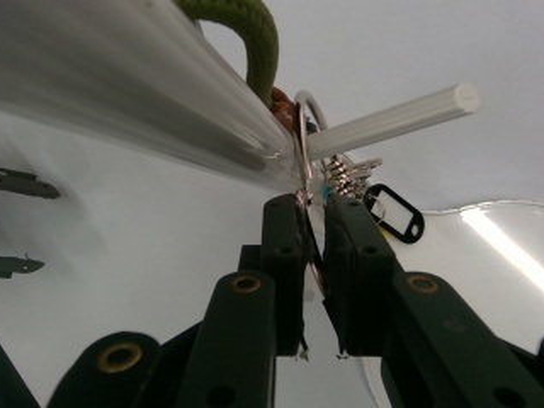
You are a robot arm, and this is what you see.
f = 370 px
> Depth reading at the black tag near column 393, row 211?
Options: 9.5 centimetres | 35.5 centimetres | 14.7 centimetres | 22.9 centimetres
22.9 centimetres
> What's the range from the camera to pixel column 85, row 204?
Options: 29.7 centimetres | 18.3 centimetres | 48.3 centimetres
29.7 centimetres
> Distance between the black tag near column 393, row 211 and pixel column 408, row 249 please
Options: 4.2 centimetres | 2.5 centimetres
2.5 centimetres
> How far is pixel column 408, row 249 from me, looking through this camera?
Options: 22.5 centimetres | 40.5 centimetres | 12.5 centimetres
22.5 centimetres
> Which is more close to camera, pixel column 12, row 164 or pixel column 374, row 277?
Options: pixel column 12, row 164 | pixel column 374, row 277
pixel column 374, row 277
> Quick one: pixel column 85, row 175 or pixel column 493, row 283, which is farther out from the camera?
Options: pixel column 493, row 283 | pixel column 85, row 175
pixel column 85, row 175
